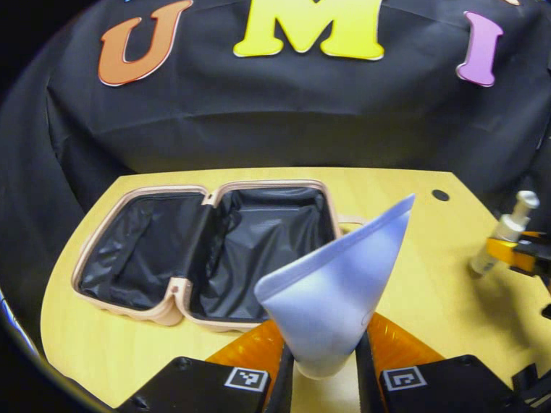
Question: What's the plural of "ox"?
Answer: Oxen

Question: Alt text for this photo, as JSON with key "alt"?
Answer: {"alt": "A gripper holds a pale tube above a table with an open suitcase, with colourful letters on black cloth behind"}

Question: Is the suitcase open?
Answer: Yes, it's open.

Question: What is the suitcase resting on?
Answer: A light wooden table

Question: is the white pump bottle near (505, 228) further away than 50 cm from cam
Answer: Nope

